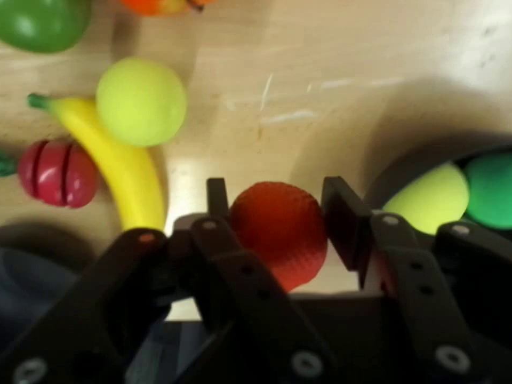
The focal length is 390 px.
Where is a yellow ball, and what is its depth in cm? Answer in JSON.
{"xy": [430, 201], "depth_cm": 26.5}
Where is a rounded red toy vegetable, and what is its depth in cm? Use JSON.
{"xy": [56, 167], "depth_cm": 28.5}
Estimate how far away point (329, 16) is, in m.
0.260
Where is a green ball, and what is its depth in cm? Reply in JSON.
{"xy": [141, 99], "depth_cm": 24.8}
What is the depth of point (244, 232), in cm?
14.6
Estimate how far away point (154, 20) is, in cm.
27.0
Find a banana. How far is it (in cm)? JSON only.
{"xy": [122, 160], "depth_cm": 28.9}
